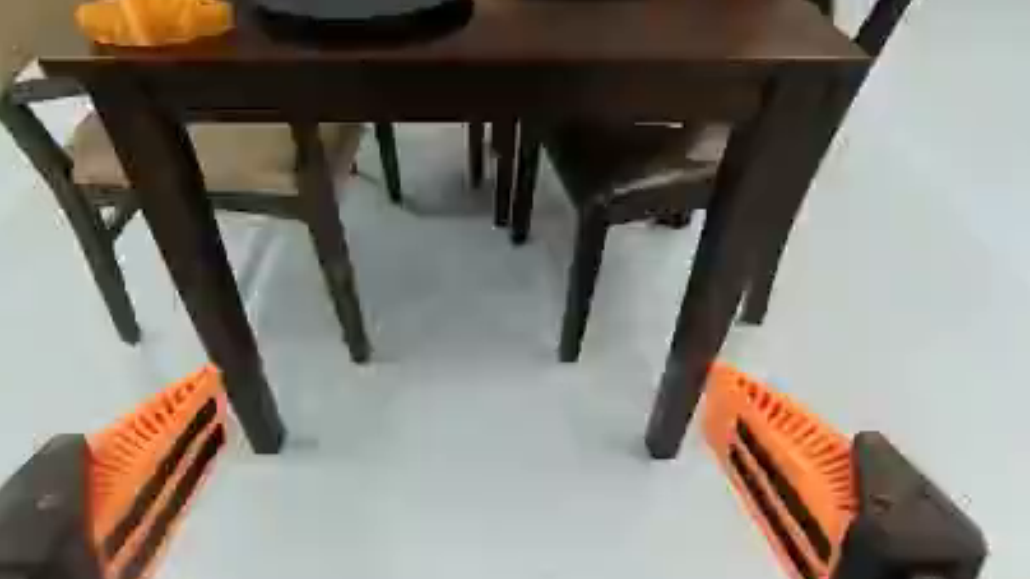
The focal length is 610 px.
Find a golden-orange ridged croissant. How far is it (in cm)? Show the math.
Position in the image: (149, 14)
Opposite edges: (77, 14), (230, 14)
Apparent span = 230 - 77 = 153 px
Actual span: about 14.4 cm
Depth = focal length * actual span / apparent span = 610 * 14.4 / 153 = 57.4 cm
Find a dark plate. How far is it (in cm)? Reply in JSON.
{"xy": [421, 6], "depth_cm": 62.8}
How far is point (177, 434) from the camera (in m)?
0.151
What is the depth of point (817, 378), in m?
1.188
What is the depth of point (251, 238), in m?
1.519
